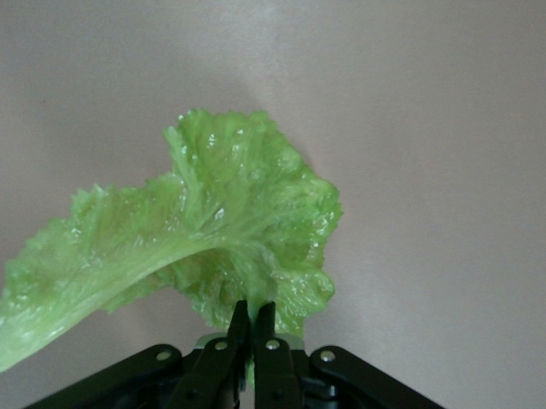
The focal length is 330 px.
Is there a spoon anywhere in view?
No, there is no spoon in view.
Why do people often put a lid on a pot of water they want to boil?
The lid traps heat, so the water boils sooner.
Is the lettuce at (205, 234) at less than 8 centimeters from the camera?
Nope.
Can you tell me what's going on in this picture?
A black gripper is at the edge of a frilly green lettuce leaf against a plain greyish-beige surface.
How far into the scene is the surface at (443, 70), counting from the camera?
Somewhere near 20.1 centimeters.
What's the distance to the surface at (392, 308) from the camera position?
Close to 23.4 centimeters.
What's the range from the camera to the surface at (228, 392)?
The surface at (228, 392) sits about 10.0 centimeters away.
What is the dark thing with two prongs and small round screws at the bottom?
It's a gripper with two black fingers.
